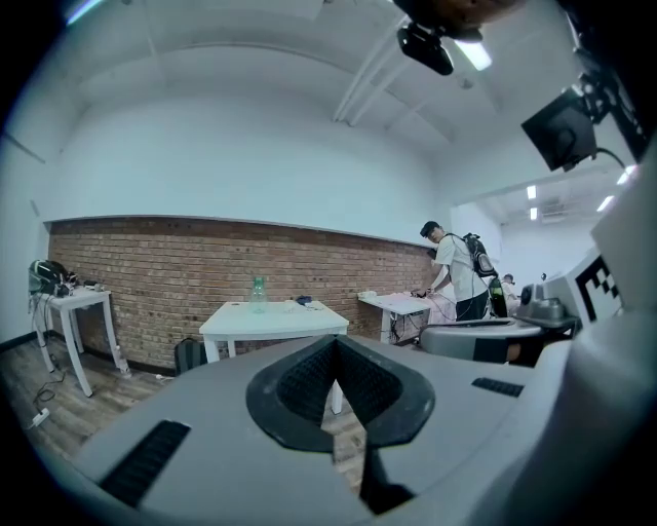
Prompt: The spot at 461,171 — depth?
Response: 1.676 m

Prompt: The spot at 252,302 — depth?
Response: 0.883 m

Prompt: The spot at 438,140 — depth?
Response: 1.710 m

